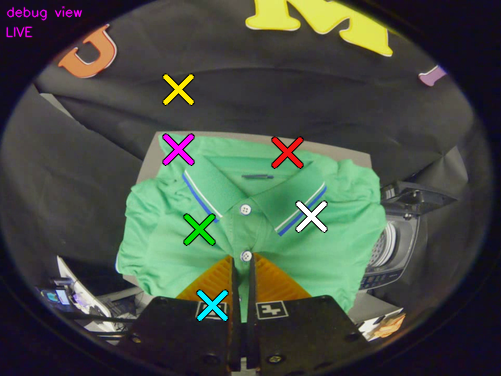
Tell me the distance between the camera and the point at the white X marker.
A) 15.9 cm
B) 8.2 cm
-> A) 15.9 cm
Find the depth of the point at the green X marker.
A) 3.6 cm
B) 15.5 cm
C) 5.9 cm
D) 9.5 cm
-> B) 15.5 cm
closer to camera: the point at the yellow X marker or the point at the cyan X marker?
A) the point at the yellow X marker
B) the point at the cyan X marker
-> B) the point at the cyan X marker
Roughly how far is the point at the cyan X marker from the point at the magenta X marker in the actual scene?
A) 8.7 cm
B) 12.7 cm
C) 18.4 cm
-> C) 18.4 cm
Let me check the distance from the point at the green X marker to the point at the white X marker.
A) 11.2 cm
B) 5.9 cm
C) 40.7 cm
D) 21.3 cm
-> A) 11.2 cm
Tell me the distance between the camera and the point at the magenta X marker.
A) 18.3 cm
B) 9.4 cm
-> A) 18.3 cm
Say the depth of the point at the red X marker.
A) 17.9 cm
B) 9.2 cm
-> A) 17.9 cm
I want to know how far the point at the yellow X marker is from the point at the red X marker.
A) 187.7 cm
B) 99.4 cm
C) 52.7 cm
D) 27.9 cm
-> C) 52.7 cm
